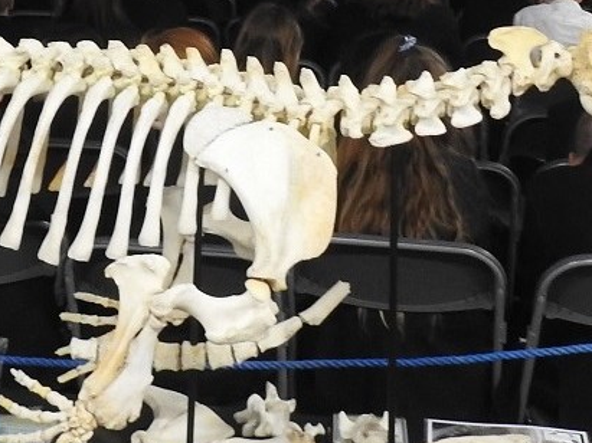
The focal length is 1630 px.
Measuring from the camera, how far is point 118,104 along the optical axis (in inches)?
111

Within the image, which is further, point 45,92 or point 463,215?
point 463,215

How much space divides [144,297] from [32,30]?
395 cm

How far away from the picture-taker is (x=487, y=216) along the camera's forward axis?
13.6 feet

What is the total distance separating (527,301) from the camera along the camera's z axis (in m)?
4.55

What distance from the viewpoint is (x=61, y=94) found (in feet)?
9.15

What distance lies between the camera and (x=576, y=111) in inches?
215

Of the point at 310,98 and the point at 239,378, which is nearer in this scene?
the point at 310,98

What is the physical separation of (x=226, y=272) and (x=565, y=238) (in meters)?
0.95

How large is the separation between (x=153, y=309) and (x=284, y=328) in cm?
22

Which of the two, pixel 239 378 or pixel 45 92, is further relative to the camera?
pixel 239 378

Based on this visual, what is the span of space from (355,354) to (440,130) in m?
1.36

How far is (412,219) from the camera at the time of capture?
3.88 metres

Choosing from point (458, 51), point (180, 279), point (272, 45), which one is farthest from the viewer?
point (458, 51)

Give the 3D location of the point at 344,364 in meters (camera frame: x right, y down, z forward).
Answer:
(0.10, 0.29, 3.27)

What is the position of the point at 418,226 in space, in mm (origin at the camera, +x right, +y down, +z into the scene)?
(290, 12, 3889)

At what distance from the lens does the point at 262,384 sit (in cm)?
432

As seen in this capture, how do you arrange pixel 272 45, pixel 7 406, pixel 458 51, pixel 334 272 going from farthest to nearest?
pixel 458 51 → pixel 272 45 → pixel 334 272 → pixel 7 406

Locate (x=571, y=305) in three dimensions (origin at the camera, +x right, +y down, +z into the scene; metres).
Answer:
(0.64, 0.20, 3.84)

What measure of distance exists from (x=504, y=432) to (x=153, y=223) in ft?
2.85

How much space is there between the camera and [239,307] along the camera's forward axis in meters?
2.69

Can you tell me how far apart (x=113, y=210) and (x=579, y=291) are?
4.83ft

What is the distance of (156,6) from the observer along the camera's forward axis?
7389 millimetres
